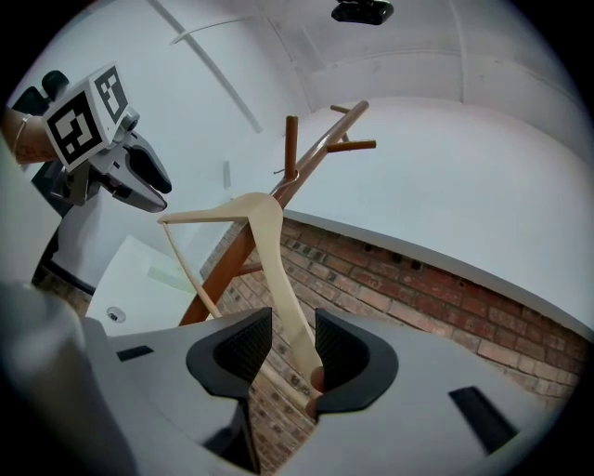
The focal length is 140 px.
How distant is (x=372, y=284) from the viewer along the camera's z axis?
1.457ft

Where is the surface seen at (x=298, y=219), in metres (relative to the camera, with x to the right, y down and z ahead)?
(0.008, -0.088, 0.667)

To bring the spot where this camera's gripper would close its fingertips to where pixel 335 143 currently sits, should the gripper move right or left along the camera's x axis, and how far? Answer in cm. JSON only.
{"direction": "right", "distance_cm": 7.9}

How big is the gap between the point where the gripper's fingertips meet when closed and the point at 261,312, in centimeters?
2.2

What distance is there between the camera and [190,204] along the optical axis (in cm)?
91.7

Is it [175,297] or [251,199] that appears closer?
[251,199]

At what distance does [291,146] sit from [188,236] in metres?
1.116

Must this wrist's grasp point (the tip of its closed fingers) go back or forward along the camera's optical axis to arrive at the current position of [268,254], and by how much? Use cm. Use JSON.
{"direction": "forward", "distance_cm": 5.0}

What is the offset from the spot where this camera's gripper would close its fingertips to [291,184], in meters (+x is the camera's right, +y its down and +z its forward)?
(-0.001, -0.136, 0.103)

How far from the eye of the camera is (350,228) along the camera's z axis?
1.538ft

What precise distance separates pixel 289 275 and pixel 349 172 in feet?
1.796

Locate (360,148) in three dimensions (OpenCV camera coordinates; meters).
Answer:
(0.116, -0.164, 0.217)

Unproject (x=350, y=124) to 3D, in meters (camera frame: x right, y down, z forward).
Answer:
(0.128, -0.273, 0.269)

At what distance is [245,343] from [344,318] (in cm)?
6.4

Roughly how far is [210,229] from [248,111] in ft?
3.593

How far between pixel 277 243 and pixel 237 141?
4.246ft

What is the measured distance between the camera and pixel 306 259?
623 millimetres

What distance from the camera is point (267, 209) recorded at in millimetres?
179

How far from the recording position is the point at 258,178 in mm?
1015

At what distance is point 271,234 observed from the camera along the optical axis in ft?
0.543

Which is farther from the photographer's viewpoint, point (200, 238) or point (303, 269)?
point (200, 238)

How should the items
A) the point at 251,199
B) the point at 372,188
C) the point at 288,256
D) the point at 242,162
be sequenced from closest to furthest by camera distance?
the point at 251,199 < the point at 372,188 < the point at 288,256 < the point at 242,162

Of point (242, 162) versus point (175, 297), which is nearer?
point (175, 297)

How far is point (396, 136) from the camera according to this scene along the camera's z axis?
0.574 metres

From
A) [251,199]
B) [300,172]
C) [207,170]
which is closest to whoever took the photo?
[251,199]

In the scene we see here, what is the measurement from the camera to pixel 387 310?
378mm

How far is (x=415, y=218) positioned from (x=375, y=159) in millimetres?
365
